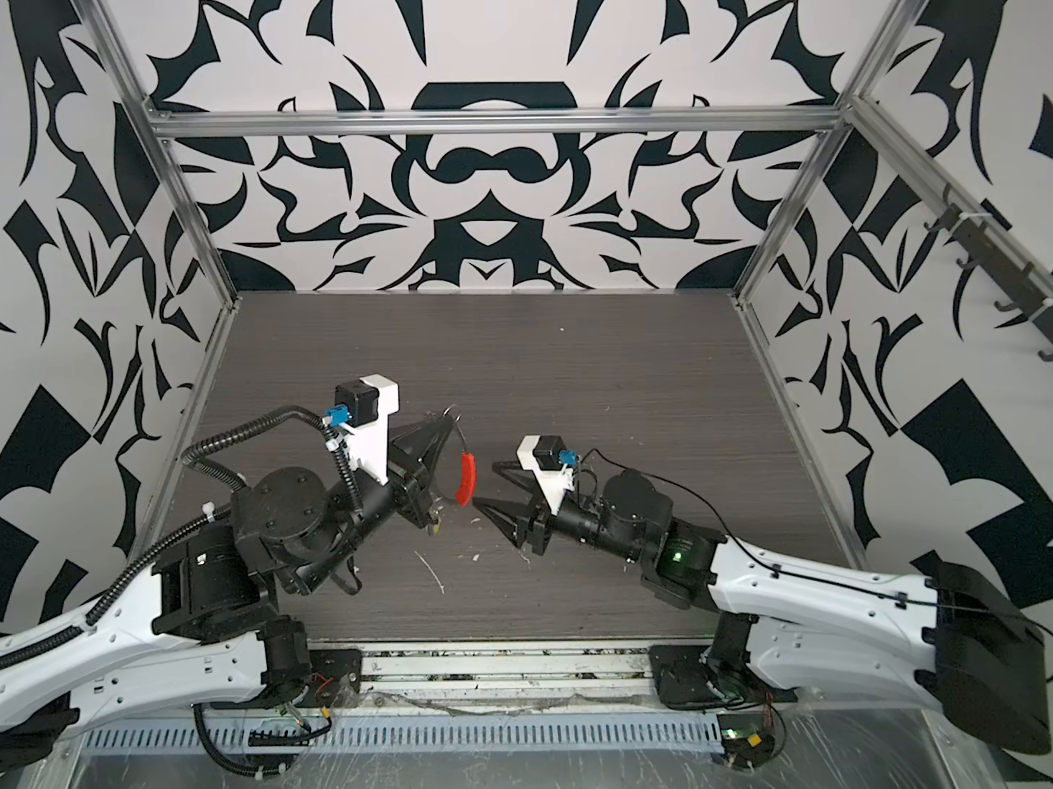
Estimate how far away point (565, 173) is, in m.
1.05
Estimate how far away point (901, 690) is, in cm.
49.3
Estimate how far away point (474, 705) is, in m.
0.73
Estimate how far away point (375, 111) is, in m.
0.96
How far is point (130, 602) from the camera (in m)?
0.43
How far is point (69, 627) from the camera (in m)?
0.43
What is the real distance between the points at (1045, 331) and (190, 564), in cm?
89.7
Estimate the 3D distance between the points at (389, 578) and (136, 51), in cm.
93.4
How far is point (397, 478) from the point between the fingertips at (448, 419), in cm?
10.7
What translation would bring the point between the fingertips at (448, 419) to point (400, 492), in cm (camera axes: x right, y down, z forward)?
-4.0, 5.3, -8.5
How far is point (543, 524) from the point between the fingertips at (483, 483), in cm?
11.2
